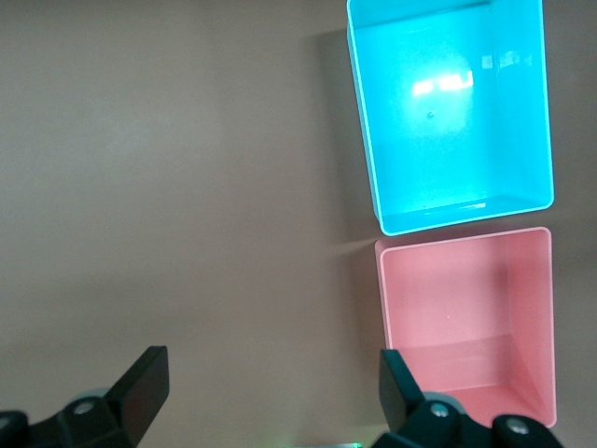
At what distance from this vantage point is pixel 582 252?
0.588 meters

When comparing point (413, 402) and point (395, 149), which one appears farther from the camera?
point (395, 149)

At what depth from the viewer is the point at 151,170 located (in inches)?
23.26

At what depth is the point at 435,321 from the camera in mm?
621

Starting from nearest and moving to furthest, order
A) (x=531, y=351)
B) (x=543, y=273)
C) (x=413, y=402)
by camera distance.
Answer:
(x=413, y=402) → (x=543, y=273) → (x=531, y=351)

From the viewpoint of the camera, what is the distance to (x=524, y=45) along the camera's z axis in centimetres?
48.1

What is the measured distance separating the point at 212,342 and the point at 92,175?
34.8 centimetres

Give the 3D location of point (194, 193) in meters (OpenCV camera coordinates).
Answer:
(-0.175, -0.052, 0.595)

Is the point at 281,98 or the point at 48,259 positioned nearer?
the point at 281,98

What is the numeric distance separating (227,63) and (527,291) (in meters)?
0.592

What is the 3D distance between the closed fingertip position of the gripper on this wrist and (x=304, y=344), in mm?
495

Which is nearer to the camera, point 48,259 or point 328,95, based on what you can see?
point 328,95

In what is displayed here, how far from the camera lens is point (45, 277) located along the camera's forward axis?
2.059 feet

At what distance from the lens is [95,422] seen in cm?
10.0

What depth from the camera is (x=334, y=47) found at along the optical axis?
0.551m

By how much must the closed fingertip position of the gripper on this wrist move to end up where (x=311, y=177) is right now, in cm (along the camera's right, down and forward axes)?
(2.7, -13.7, 42.2)

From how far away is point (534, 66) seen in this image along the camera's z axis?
0.469 meters

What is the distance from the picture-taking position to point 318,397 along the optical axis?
0.653 meters

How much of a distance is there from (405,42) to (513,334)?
51.5 centimetres

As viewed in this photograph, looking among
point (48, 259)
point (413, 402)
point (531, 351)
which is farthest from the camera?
point (48, 259)

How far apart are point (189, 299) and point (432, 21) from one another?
595mm

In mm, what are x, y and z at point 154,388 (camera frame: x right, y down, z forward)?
(-55, 62, 135)

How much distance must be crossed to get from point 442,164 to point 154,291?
531 millimetres

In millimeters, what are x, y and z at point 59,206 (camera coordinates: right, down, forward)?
(-409, -32, 606)

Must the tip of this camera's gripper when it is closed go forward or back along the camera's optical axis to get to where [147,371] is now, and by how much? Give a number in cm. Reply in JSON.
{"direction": "back", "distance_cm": 3.5}

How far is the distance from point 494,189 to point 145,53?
23.59 inches

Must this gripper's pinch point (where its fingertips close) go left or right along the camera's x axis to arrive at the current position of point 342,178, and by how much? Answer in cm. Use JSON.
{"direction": "right", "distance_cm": 7.9}
